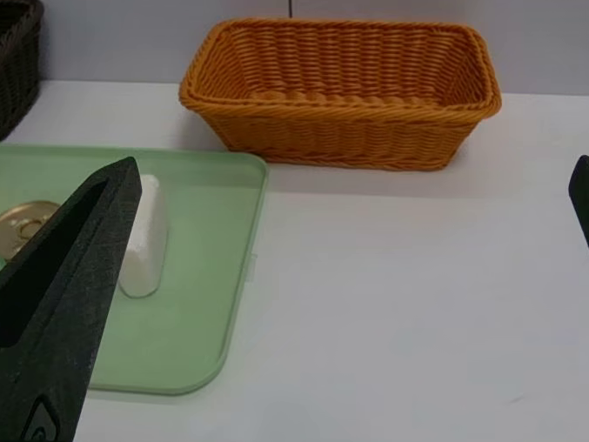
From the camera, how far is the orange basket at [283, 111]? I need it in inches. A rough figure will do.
19 in.
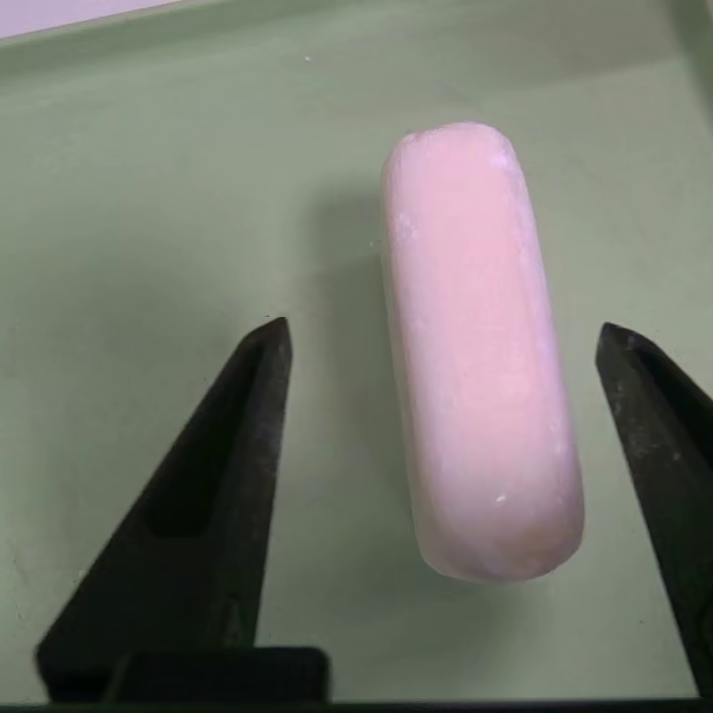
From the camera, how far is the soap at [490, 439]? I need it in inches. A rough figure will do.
4 in.
